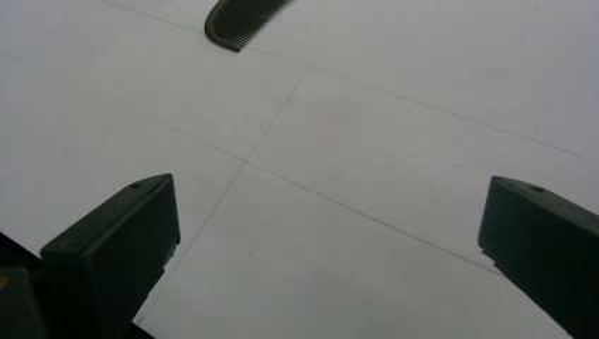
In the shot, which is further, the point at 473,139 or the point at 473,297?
the point at 473,139

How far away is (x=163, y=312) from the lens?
0.165m

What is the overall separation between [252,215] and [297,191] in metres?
0.031

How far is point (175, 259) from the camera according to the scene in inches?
6.97

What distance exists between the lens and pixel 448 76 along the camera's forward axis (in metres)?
0.225

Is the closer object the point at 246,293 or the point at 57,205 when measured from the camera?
the point at 246,293

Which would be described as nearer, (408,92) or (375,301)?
(375,301)

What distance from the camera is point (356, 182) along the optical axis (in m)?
0.192

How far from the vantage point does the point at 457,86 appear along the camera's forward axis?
22.0 centimetres

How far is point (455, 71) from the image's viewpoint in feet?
0.743

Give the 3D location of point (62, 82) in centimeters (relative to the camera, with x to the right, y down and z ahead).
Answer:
(-19.3, -7.1, 24.9)

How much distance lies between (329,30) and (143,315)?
0.793 feet

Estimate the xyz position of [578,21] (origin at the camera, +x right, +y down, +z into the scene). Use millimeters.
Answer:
(219, -115, 240)

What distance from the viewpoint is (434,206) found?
0.594 ft

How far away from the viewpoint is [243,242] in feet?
0.588

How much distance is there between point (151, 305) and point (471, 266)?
174 millimetres

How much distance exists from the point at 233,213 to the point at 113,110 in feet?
0.431
